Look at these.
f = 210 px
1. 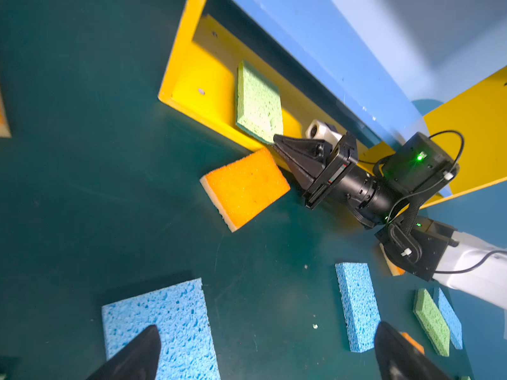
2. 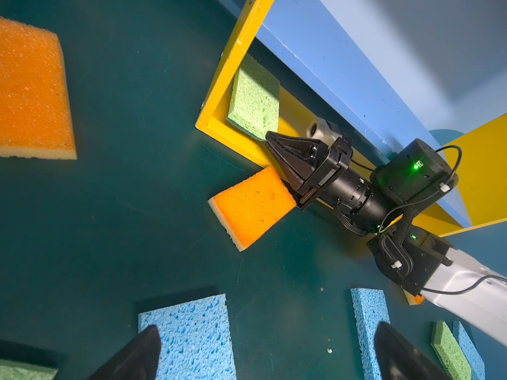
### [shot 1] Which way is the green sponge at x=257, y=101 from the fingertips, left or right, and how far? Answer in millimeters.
11 to the left

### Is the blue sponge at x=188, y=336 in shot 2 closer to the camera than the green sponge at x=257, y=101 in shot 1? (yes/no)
yes

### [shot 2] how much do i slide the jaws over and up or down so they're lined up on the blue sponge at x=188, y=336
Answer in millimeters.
67 to the left / 88 down

